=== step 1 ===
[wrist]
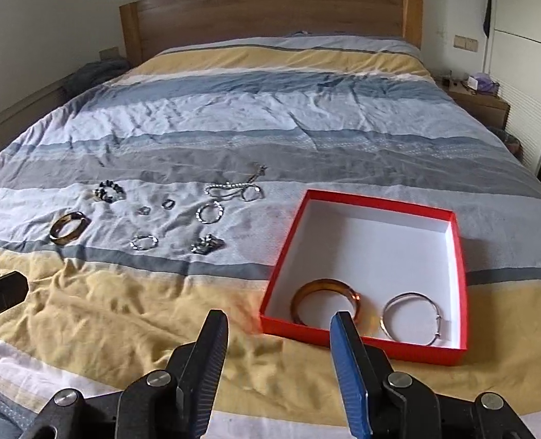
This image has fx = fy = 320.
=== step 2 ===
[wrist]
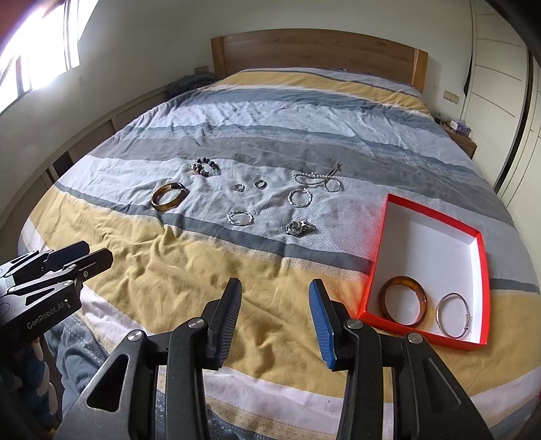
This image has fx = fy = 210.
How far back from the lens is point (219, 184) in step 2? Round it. 0.39 m
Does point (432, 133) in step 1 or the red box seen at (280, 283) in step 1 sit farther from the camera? point (432, 133) in step 1
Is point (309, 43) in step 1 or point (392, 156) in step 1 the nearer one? point (392, 156) in step 1
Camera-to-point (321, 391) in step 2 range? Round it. 0.16 m
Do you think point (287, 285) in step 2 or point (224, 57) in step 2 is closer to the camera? point (287, 285) in step 2
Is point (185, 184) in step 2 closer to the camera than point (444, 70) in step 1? yes
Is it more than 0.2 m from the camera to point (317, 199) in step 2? yes
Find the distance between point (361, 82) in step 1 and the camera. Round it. 1.11 m
